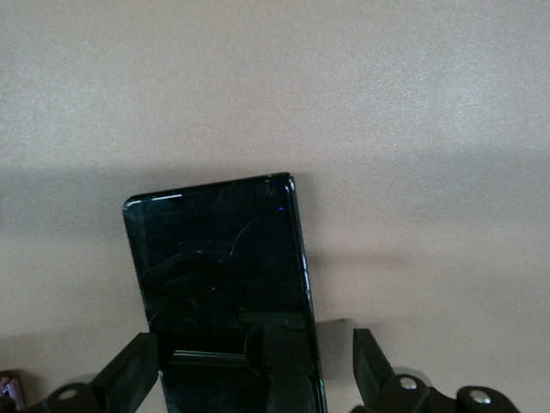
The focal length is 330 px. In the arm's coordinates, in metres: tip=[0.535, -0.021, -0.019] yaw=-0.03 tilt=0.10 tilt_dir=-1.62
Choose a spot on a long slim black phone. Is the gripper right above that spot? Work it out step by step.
Long slim black phone: at (216, 268)
Where the gripper would land: (256, 336)
Offset right in the picture ≈ -0.013 m
Offset up in the picture ≈ 0.045 m
Picture right, in the arm's axes = (cos(yaw), sin(yaw)) = (cos(-0.03), sin(-0.03)) = (1.000, -0.030)
Picture up, in the arm's axes = (-sin(yaw), cos(yaw)) = (0.030, 1.000)
Move = offset right × picture right + offset up × picture up = -0.013 × (1.000, -0.030) + 0.045 × (0.030, 1.000) = (-0.012, 0.045) m
Goal = tip + move = (0.535, -0.021) + (-0.012, 0.045) = (0.523, 0.024) m
Length of the move = √((-0.012)² + 0.045²) = 0.047 m
Lined up (within 0.02 m)? 0.047 ≥ 0.02, so no
